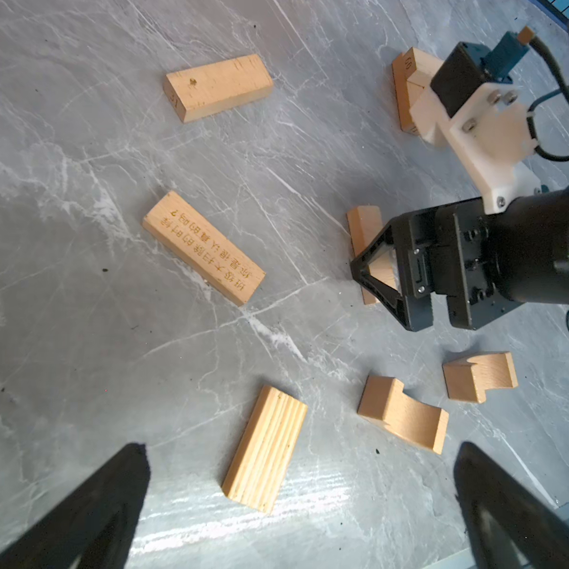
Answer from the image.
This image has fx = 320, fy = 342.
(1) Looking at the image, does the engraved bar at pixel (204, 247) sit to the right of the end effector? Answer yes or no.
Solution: No.
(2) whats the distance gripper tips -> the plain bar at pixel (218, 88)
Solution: 221 millimeters.
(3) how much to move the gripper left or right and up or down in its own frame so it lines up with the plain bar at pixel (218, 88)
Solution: Left by 54 millimeters and up by 98 millimeters.
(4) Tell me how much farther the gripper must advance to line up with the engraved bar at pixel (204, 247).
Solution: 122 millimeters.
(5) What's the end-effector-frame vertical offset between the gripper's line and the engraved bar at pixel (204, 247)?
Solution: Up by 16 millimeters.
